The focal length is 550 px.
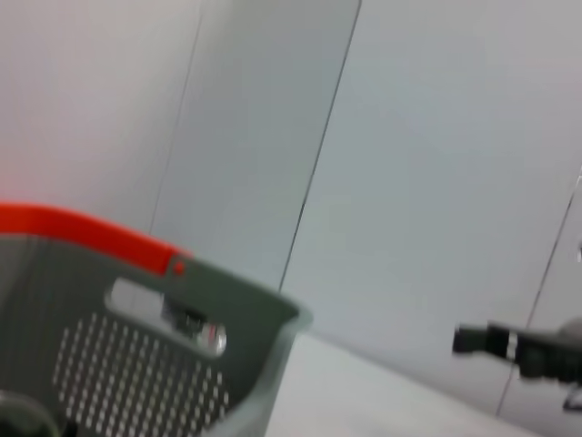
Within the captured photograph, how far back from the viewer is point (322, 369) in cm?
80.0

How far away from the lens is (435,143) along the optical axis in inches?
34.12

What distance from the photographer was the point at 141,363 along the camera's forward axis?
432 millimetres

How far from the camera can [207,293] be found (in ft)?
1.345

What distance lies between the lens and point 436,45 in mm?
863

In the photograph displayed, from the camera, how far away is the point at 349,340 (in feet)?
3.015

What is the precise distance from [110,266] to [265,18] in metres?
0.381

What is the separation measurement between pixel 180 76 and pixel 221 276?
0.257 m

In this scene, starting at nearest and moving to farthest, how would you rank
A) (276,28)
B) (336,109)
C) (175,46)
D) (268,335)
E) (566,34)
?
(268,335), (175,46), (276,28), (566,34), (336,109)

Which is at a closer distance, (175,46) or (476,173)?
(175,46)

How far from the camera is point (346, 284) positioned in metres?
0.920

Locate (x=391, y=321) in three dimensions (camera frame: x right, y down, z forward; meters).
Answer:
(0.171, 0.161, 0.896)

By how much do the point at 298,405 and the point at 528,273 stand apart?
40.4cm

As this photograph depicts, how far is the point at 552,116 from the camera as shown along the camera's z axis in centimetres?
81.1

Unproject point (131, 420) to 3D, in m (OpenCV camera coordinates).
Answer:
(-0.119, 0.154, 0.433)

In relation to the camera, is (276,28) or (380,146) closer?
(276,28)

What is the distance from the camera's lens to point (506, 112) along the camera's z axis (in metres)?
0.832

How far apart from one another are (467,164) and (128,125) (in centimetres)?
53.7

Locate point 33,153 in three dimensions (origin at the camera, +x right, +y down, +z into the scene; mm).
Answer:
(-200, -54, 443)

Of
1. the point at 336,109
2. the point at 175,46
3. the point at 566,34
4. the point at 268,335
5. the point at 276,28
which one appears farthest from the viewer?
the point at 336,109

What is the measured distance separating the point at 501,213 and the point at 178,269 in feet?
1.909

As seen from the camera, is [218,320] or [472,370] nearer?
[218,320]

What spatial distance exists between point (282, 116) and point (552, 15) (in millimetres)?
419
